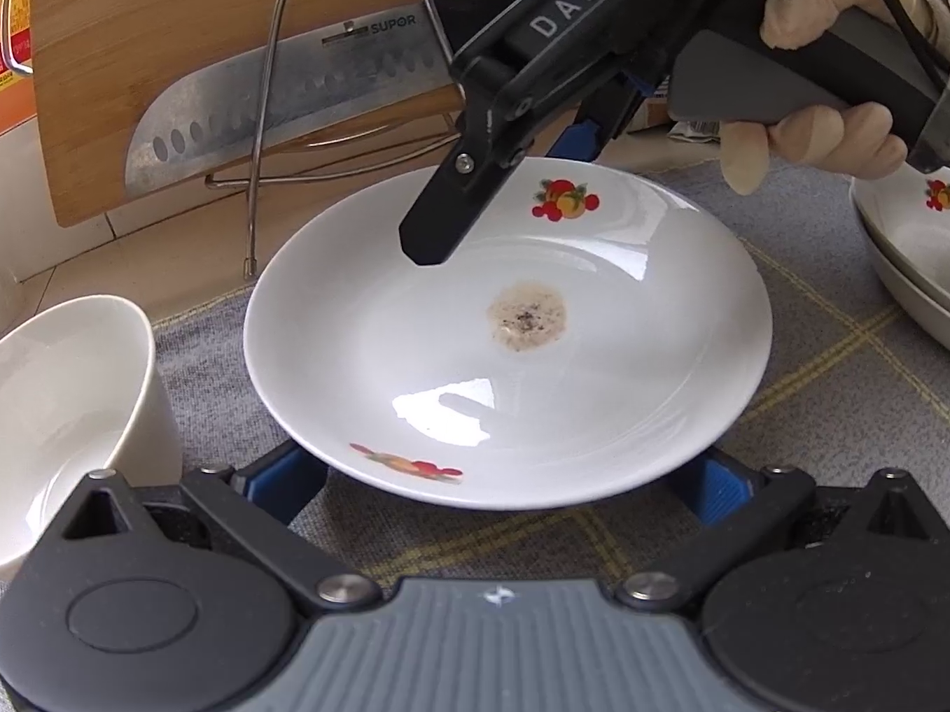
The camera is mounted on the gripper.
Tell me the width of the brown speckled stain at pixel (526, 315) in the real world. Maybe 28 mm.
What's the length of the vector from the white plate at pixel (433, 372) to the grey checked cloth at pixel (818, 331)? The distance is about 158 mm.
